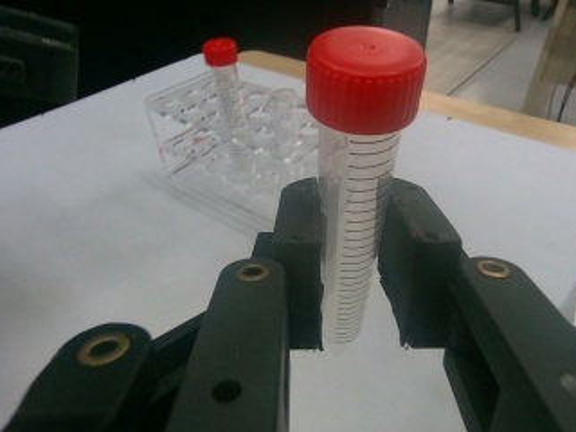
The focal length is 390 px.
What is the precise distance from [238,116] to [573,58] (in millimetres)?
1414

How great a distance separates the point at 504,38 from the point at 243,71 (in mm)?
2940

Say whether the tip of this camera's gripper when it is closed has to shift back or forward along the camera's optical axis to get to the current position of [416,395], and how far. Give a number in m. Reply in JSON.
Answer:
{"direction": "forward", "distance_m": 0.089}

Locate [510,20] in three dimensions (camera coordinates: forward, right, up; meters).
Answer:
(3.060, 1.833, 1.614)

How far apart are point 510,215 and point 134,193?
1.037ft

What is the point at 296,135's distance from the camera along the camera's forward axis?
0.886 ft

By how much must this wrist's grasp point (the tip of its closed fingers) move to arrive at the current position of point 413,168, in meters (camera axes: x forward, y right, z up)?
(0.243, 0.097, 0.051)

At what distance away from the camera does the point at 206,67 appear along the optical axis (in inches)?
22.75

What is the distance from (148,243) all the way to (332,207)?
24.3 centimetres

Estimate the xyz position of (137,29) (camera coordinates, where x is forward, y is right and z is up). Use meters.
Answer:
(0.971, -0.360, 0.449)

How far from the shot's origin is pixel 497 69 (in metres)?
2.285

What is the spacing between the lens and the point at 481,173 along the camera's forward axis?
1.118 ft

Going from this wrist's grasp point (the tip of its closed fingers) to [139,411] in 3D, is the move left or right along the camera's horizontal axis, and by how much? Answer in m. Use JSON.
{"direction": "left", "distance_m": 0.039}

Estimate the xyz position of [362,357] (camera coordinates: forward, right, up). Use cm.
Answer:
(21.9, 4.3, -8.0)

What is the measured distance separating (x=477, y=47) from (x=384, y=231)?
9.979ft

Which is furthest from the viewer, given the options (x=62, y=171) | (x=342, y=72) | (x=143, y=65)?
(x=143, y=65)

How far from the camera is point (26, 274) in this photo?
0.942ft

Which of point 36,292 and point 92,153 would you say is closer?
point 36,292

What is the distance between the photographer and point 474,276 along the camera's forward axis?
0.225 ft

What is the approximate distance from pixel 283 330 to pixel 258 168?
0.728ft

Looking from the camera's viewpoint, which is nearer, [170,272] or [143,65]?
[170,272]

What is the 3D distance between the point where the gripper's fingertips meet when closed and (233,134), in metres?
0.193

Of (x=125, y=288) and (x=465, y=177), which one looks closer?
(x=125, y=288)

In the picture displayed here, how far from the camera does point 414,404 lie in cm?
19.7

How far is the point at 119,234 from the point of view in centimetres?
31.2

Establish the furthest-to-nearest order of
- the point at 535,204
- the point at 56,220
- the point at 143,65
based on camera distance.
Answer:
the point at 143,65 → the point at 56,220 → the point at 535,204

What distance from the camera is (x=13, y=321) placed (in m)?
0.258
